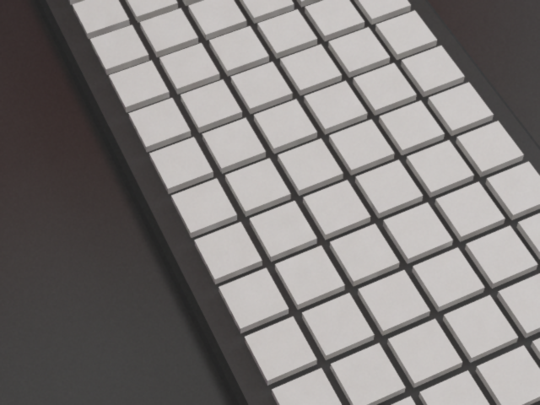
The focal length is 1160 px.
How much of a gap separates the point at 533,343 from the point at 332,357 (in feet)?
0.20

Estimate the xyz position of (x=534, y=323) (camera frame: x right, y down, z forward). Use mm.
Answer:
(79, 36, 346)

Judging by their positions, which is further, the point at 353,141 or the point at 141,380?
the point at 353,141

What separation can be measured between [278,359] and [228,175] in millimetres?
69

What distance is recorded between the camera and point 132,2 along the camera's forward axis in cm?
42.4

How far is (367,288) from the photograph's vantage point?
0.35 metres

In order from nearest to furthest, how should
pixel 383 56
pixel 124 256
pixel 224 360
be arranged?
pixel 224 360
pixel 124 256
pixel 383 56

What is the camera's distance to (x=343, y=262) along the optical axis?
359 millimetres

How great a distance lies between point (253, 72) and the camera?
0.40 meters

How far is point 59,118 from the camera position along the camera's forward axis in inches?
16.33

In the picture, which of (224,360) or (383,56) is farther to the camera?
(383,56)

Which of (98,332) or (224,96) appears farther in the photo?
(224,96)

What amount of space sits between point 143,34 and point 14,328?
0.12m

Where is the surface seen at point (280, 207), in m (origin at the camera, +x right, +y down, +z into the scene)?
(0.003, 0.001, 0.371)

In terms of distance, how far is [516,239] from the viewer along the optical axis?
363mm

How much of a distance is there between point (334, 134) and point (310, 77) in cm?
2.7

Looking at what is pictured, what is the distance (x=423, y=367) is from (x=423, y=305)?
0.81 inches

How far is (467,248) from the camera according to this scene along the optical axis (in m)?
0.36

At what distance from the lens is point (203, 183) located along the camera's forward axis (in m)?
0.38

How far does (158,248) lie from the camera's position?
0.38 m

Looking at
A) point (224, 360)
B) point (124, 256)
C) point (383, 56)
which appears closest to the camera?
point (224, 360)

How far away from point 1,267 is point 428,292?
5.45 inches

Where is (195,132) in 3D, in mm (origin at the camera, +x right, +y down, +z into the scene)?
(-25, -24, 393)
